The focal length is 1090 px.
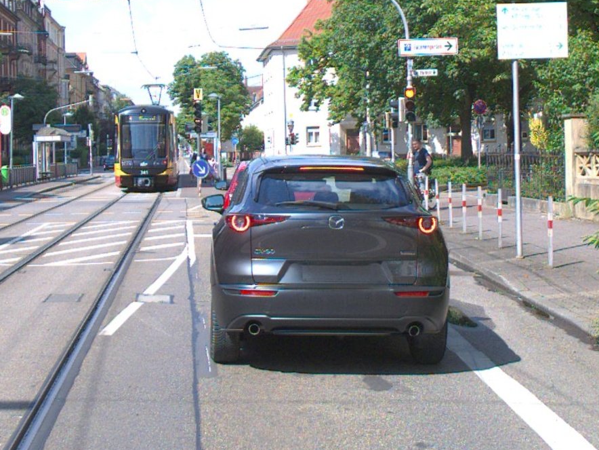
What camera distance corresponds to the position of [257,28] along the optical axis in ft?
202

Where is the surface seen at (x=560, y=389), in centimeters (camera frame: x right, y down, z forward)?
(179, 107, 765)

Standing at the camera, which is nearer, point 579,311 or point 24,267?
point 579,311

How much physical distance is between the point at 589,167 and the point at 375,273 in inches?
601

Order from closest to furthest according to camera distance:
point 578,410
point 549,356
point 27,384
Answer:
point 578,410 → point 27,384 → point 549,356

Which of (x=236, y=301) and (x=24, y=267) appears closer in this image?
(x=236, y=301)

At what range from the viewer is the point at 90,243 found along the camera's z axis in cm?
1940

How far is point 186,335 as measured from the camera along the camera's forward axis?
31.1 feet

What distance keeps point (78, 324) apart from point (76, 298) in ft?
6.05

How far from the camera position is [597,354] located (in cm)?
919

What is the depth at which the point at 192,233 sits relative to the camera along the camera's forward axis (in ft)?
71.3

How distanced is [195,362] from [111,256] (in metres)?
8.56

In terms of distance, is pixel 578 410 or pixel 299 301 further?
pixel 299 301

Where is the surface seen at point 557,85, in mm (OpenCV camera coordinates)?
(5664, -2921, 24021)

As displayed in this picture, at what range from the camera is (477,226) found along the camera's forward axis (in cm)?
2197

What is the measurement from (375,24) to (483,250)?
31.1 m

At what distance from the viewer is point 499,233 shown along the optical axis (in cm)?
2015

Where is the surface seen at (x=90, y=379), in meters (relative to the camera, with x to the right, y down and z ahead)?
(-1.42, 0.99, 7.48)

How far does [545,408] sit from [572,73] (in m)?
17.3

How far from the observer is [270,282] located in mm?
7687

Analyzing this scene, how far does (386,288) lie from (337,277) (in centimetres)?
36

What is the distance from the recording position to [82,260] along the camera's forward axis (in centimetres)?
1607

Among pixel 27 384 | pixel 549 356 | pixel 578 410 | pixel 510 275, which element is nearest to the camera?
pixel 578 410
